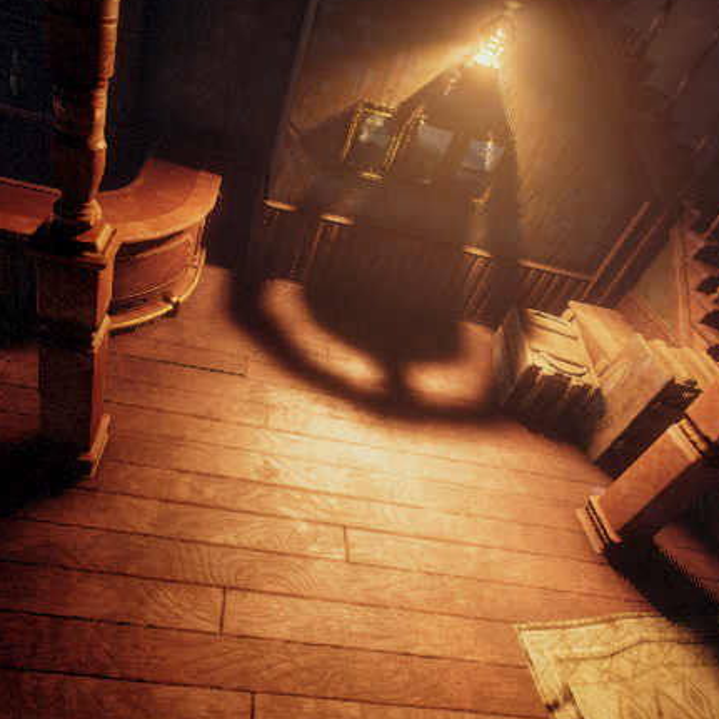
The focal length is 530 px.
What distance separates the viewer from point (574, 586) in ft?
13.3

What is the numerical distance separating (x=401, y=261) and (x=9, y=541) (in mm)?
4253

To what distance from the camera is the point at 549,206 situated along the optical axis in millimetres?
5525

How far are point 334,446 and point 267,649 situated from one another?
1549mm

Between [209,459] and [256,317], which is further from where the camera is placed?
[256,317]

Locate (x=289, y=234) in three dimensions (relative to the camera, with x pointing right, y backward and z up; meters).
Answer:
(-0.74, -5.33, 1.30)

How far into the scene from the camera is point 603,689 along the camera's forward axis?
3.53 m

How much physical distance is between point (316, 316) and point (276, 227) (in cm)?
99

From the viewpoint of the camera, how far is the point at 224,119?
5.71 meters

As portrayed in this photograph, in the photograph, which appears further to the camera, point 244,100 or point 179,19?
point 244,100

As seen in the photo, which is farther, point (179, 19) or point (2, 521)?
point (179, 19)

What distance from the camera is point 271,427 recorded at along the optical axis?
13.6 feet

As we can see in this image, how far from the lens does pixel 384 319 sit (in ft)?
19.0

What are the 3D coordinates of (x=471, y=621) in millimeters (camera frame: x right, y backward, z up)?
(650, -3572, -1583)

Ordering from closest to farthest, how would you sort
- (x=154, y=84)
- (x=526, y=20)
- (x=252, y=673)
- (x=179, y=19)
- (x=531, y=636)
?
(x=252, y=673) < (x=531, y=636) < (x=526, y=20) < (x=179, y=19) < (x=154, y=84)

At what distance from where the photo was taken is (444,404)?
5066mm

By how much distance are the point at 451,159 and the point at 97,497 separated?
4152mm

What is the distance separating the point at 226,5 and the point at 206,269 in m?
2.69

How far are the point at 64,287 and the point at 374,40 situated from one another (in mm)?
3379

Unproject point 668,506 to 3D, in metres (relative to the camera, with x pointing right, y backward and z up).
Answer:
(2.06, -4.08, -0.97)

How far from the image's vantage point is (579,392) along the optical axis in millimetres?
5136

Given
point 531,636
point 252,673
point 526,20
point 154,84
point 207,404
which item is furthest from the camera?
point 154,84

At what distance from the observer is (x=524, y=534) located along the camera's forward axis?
4.25 meters
